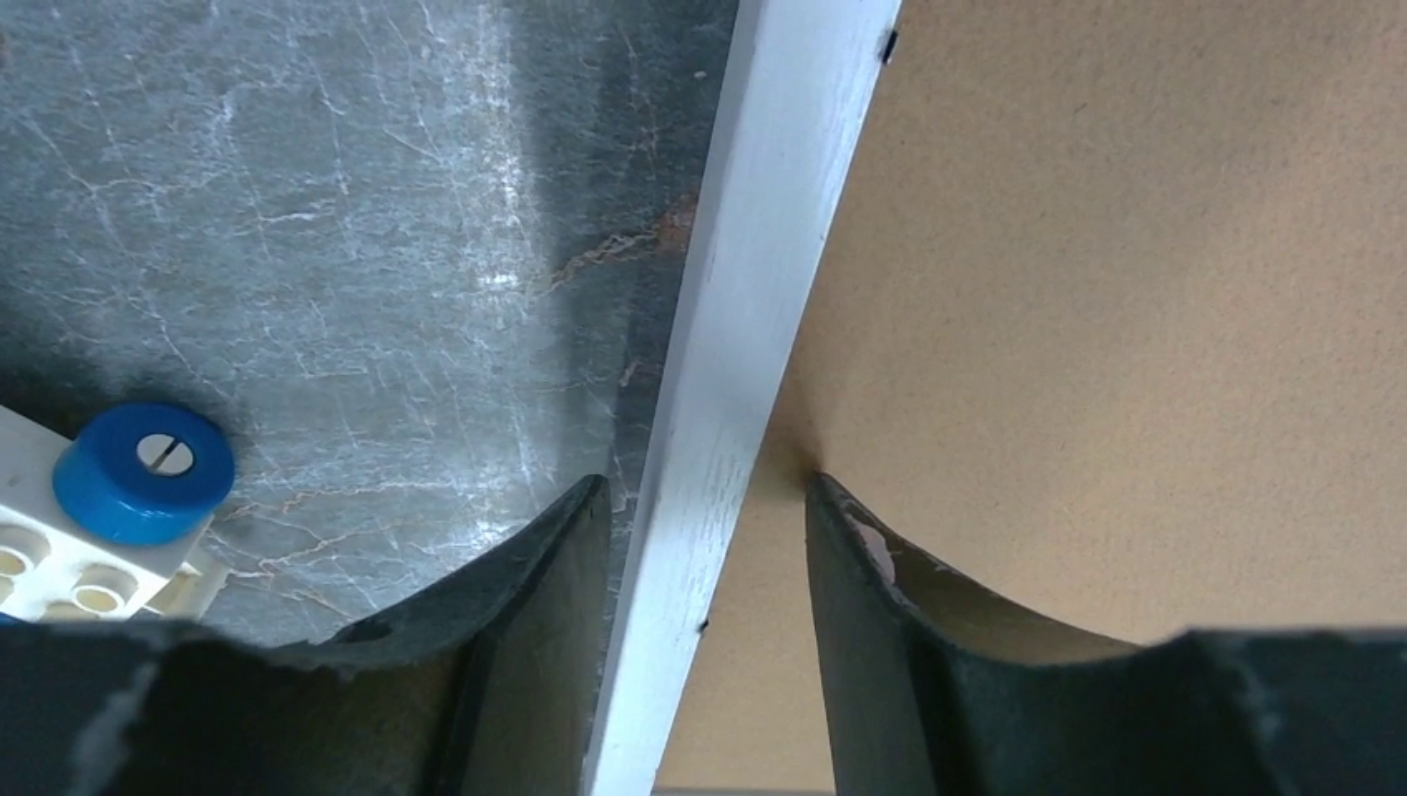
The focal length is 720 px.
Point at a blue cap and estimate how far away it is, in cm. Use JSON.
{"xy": [138, 506], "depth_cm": 13.3}
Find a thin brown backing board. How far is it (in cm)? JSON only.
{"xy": [1097, 385], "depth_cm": 14.4}
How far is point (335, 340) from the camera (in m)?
0.144
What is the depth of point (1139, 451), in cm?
15.4
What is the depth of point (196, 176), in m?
0.123
